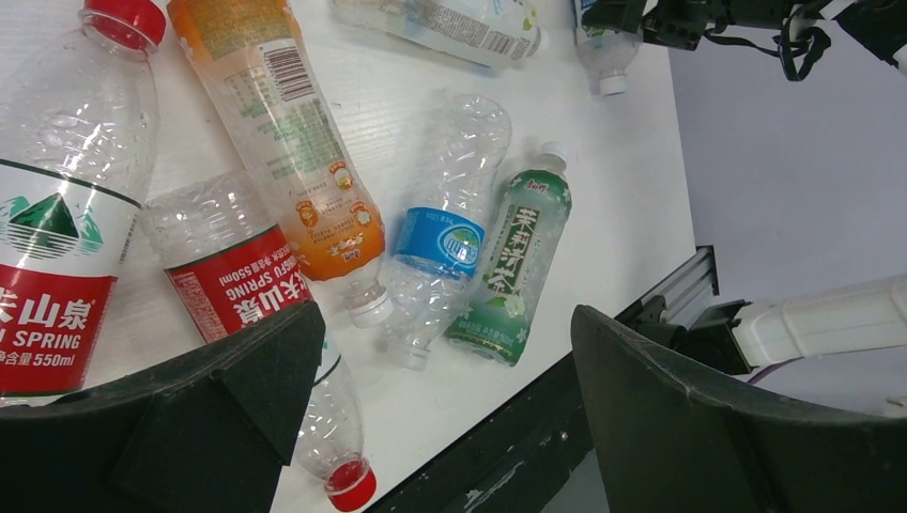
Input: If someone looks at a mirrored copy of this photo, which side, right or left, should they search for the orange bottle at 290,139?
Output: right
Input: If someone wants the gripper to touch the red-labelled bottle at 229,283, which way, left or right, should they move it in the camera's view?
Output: left
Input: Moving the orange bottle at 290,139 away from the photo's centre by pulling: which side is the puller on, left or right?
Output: left
